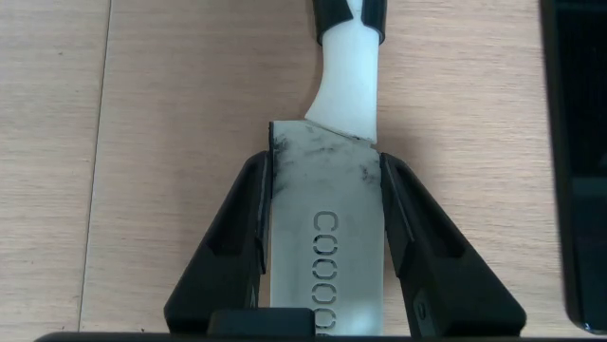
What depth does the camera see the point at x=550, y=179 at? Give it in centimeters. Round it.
I'd estimate 16 centimeters.
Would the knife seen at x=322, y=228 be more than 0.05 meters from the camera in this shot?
yes
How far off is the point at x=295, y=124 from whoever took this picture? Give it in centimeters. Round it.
Roughly 13 centimeters from the viewpoint.
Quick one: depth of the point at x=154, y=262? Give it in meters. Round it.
0.15 meters or so.
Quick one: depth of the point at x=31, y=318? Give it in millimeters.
Estimated at 143 millimeters.
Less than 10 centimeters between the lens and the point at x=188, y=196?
no
